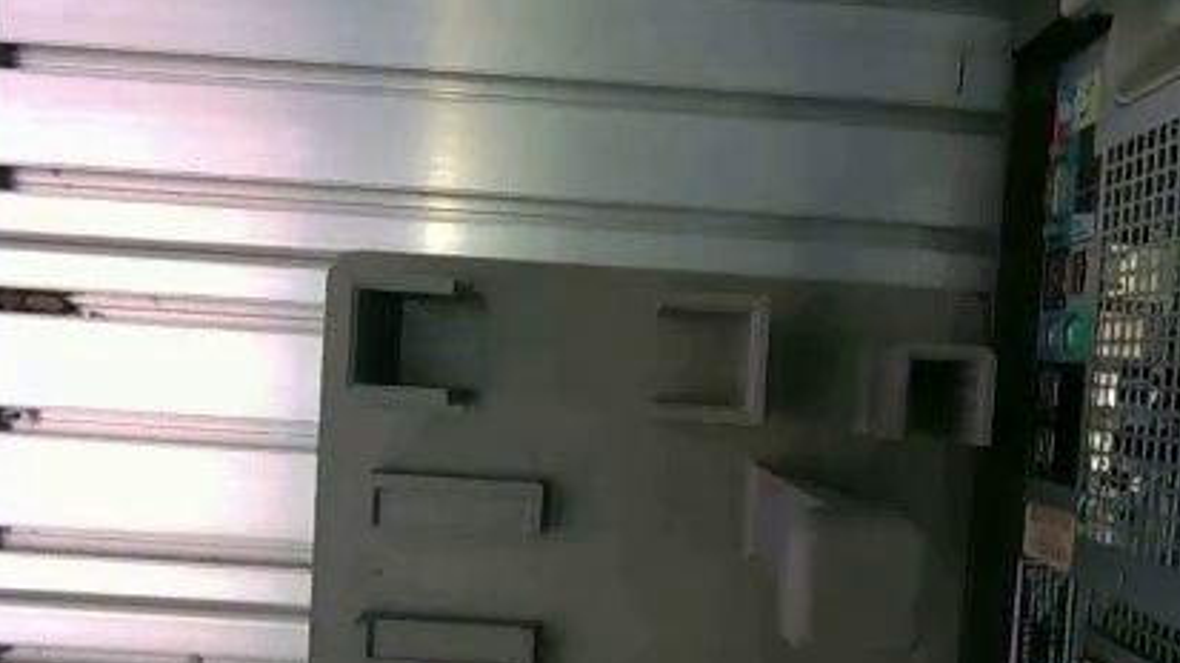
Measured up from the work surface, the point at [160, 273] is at 0 centimetres.
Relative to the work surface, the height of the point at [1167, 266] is 10 centimetres.
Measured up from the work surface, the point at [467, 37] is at 0 centimetres.
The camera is 38 centimetres above the work surface.
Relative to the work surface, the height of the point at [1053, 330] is 3 centimetres.
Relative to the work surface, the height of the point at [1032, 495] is 2 centimetres.
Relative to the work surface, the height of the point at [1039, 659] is 2 centimetres.
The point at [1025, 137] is 2 centimetres above the work surface.
